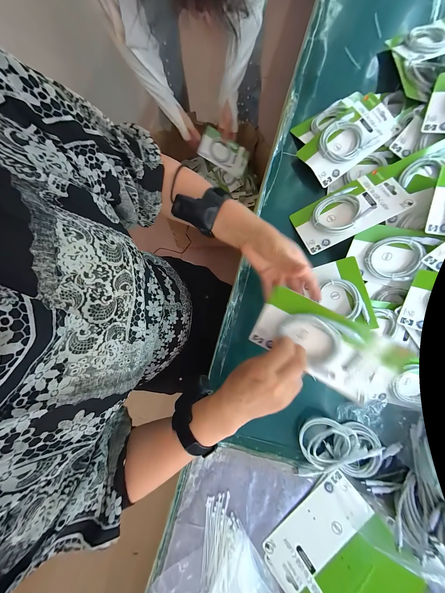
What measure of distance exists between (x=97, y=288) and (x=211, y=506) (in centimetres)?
40.0

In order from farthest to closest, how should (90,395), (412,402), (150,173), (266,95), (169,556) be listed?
(266,95) → (412,402) → (169,556) → (150,173) → (90,395)

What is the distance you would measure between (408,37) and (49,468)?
3.264 feet

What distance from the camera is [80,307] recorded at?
0.195 m

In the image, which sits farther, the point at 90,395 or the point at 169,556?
the point at 169,556

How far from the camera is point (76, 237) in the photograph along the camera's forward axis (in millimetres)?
171

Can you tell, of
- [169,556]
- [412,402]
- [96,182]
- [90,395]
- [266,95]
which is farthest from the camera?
[266,95]

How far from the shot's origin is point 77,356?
190 millimetres

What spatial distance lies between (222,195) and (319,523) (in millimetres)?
556

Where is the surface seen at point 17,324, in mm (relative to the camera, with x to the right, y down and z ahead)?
(-137, 19, 127)

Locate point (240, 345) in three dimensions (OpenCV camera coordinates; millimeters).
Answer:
(38, 104, 401)

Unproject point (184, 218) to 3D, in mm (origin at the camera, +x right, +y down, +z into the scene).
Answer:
(-57, -117, 284)

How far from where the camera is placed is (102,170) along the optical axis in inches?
8.38

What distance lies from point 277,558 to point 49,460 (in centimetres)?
40.7

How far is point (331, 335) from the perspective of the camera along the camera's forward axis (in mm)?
249

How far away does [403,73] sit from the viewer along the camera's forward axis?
42.5 cm

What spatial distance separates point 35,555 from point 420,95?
92.2 centimetres

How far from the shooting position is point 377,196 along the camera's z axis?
35.0 centimetres

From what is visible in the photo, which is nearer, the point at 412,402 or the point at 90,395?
the point at 90,395

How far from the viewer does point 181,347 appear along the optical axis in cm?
44.8

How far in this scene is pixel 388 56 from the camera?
0.461m

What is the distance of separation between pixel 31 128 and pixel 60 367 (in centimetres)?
19.7

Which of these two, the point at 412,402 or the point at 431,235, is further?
the point at 412,402
